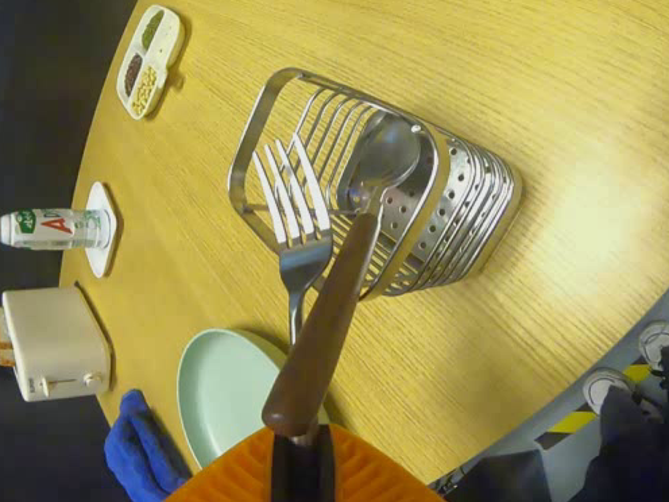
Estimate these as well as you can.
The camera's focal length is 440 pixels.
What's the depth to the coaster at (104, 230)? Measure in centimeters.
It's roughly 53.2 centimeters from the lens.

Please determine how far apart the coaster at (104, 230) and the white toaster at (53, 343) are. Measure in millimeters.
197 millimeters or so.

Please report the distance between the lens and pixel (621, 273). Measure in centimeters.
About 16.5 centimeters.

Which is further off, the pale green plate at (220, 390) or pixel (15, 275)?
Farther: pixel (15, 275)

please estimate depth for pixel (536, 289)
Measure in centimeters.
About 19.4 centimeters.

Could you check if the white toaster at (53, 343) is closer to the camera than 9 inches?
Nope.

